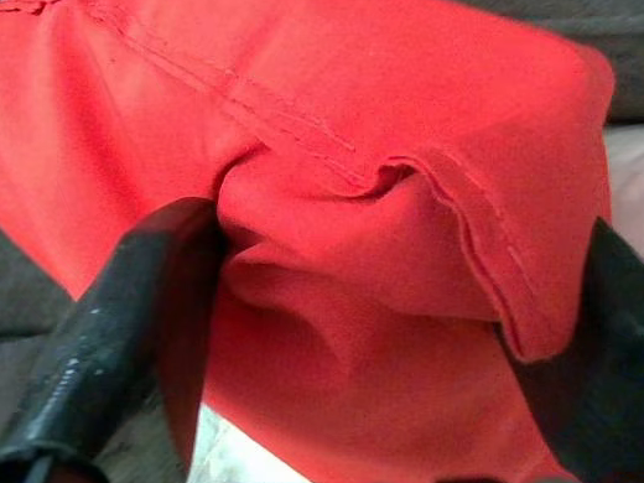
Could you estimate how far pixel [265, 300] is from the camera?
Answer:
around 3.5 inches
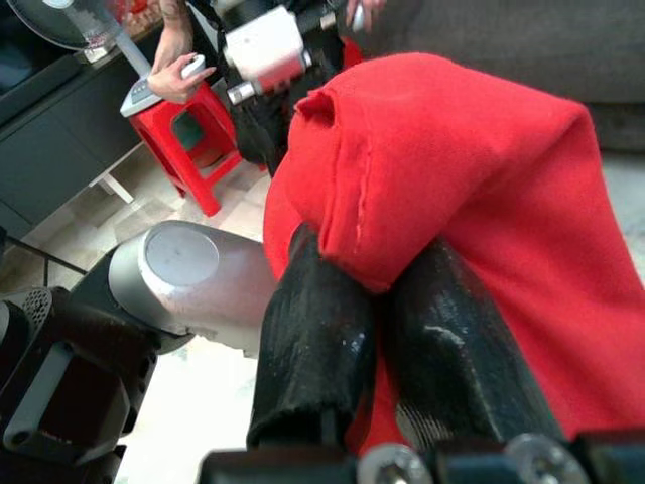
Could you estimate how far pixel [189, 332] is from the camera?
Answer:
around 11.9 inches
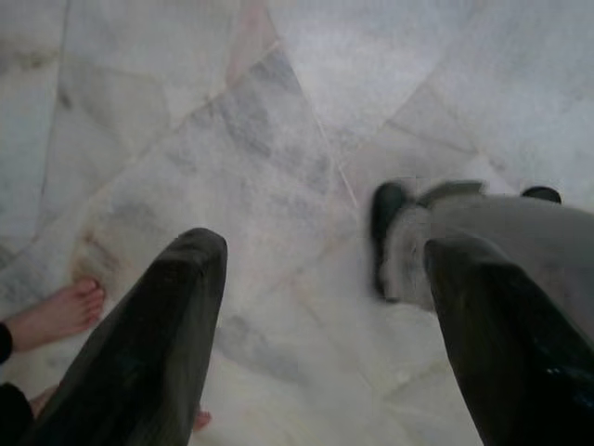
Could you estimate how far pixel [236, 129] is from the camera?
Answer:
around 23.6 inches
